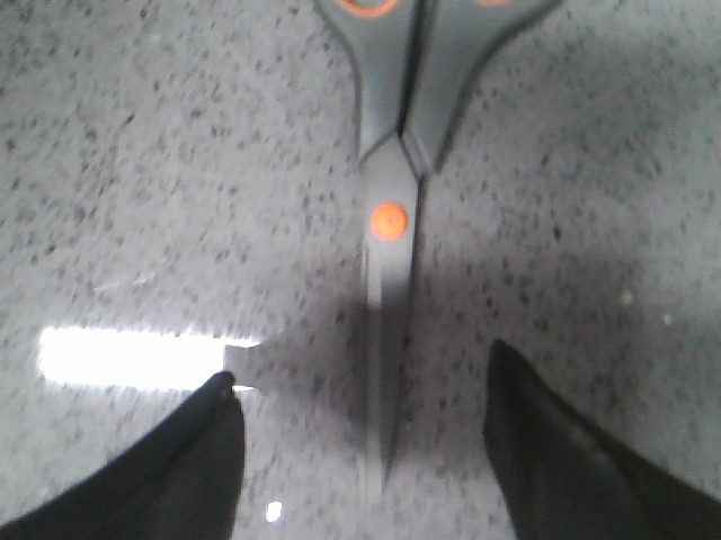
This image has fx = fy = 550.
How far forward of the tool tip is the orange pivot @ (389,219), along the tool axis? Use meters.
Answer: Around 0.052 meters forward.
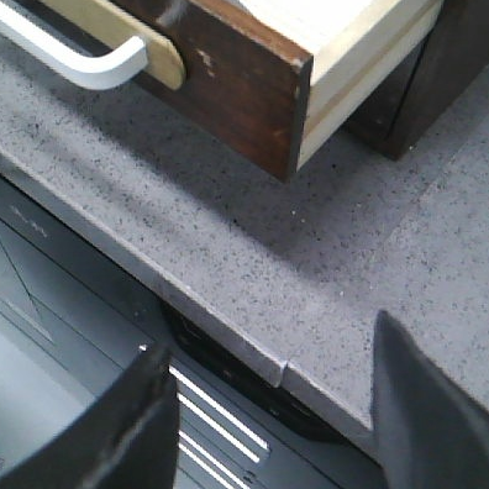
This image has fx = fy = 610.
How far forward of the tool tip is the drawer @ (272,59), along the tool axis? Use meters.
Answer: Around 0.143 meters forward.
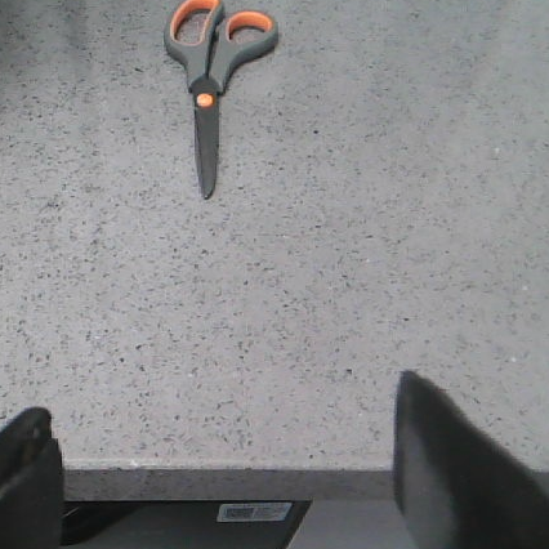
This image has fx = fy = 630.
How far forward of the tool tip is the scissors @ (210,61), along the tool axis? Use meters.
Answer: Around 0.354 meters forward.
